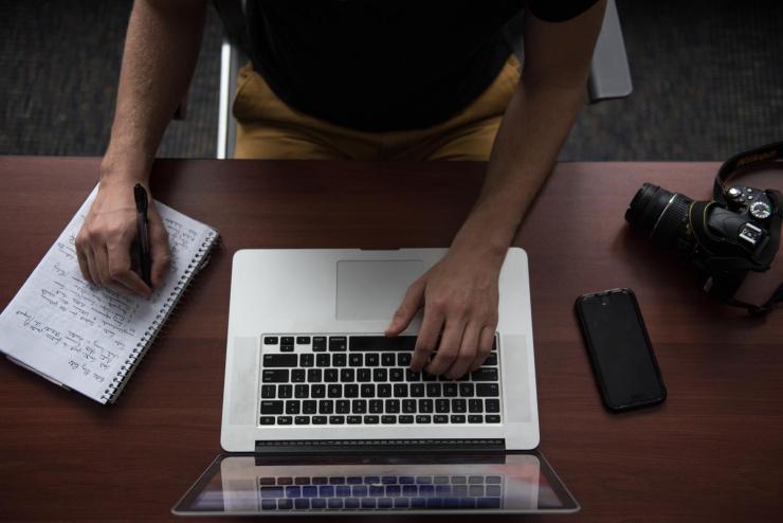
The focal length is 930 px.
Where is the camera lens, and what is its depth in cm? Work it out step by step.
Location: (658, 213)
Endpoints: (631, 201), (684, 223)
Span in the image = √((684 − 631)² + (223 − 201)²) = 57 px
Physical span ≈ 6.9 cm
Distance = focal length × physical span ÷ span in the image = 930 × 6.9 ÷ 57 = 112.6 cm
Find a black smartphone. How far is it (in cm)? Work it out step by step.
Location: (620, 349)
Endpoints: (599, 292), (640, 406)
Span in the image = √((640 − 599)² + (406 − 292)²) = 121 px
Physical span ≈ 14.2 cm
Distance = focal length × physical span ÷ span in the image = 930 × 14.2 ÷ 121 = 109.1 cm
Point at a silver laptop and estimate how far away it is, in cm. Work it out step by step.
Location: (367, 397)
Endpoints: (228, 365), (535, 435)
Span in the image = √((535 − 228)² + (435 − 365)²) = 315 px
Physical span ≈ 36.3 cm
Distance = focal length × physical span ÷ span in the image = 930 × 36.3 ÷ 315 = 107.2 cm
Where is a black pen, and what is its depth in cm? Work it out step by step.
Location: (143, 232)
Endpoints: (139, 183), (150, 287)
Span in the image = √((150 − 139)² + (287 − 183)²) = 105 px
Physical span ≈ 12.4 cm
Distance = focal length × physical span ÷ span in the image = 930 × 12.4 ÷ 105 = 109.8 cm
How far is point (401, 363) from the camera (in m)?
1.091
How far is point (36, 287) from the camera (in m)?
1.113
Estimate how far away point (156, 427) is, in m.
1.077
